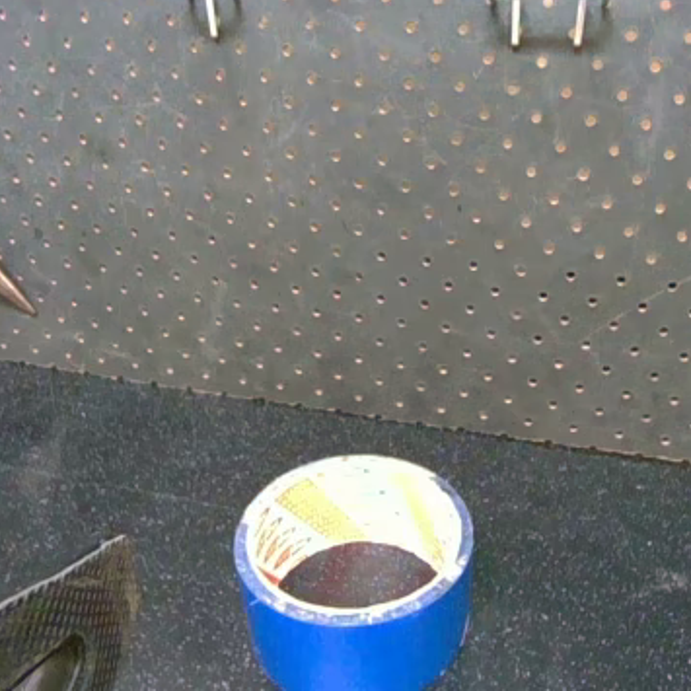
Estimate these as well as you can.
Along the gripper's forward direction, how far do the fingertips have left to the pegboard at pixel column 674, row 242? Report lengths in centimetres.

23.0 centimetres forward.

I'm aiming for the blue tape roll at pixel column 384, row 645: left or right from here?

Left, judging by the image.

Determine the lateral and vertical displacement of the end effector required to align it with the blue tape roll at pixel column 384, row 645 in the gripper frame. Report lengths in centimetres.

It's 1.8 centimetres to the left and 12.2 centimetres down.

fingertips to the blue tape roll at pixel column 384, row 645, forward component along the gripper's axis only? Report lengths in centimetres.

7.2 centimetres from the fingertips.

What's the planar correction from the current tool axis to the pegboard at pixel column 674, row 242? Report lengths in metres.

The alignment correction needed for the pegboard at pixel column 674, row 242 in the gripper frame is 0.116 metres to the right and 0.030 metres down.

